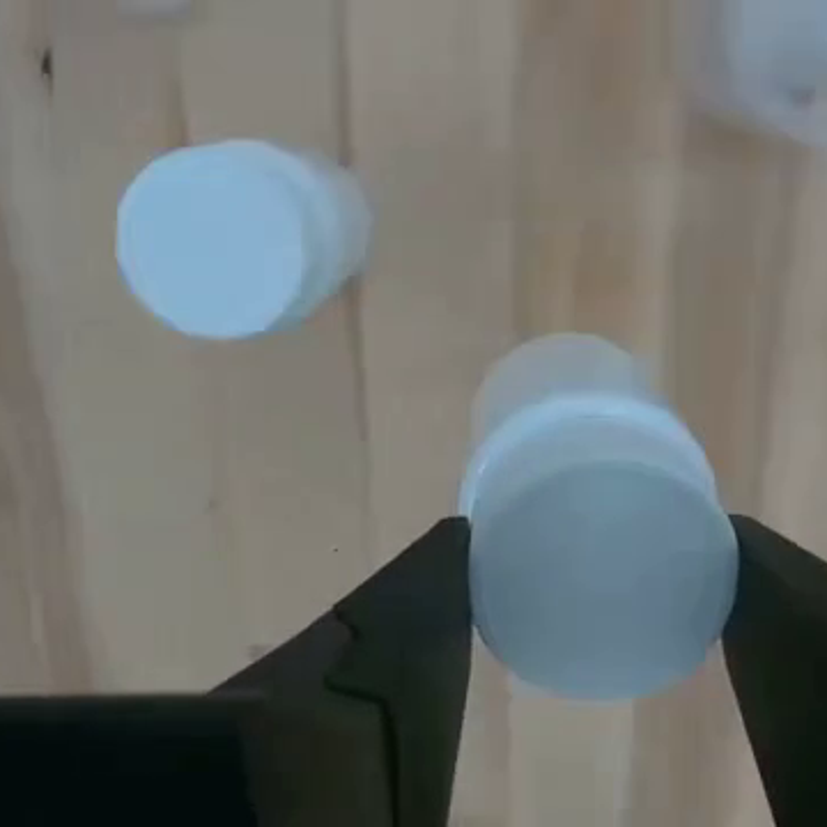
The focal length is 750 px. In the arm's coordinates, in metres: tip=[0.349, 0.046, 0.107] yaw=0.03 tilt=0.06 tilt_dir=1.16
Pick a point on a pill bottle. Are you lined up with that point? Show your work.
Pill bottle: pixel (596, 563)
Where the gripper would land: (593, 548)
Offset right in the image ≈ -0.001 m
Offset up in the image ≈ 0.004 m
Image right, in the arm's axes = (cos(yaw), sin(yaw)) = (cos(0.03), sin(0.03)) = (1.000, 0.030)
Image up, in the arm's axes = (-sin(yaw), cos(yaw)) = (-0.030, 1.000)
Move = offset right × image right + offset up × image up = -0.001 × (1.000, 0.030) + 0.004 × (-0.030, 1.000) = (-0.001, 0.004) m
New position = tip + move = (0.349, 0.046) + (-0.001, 0.004) = (0.348, 0.050) m
Distance to move = √((-0.001)² + 0.004²) = 0.004 m
Lined up (within 0.02 m)? 0.004 < 0.02, so yes
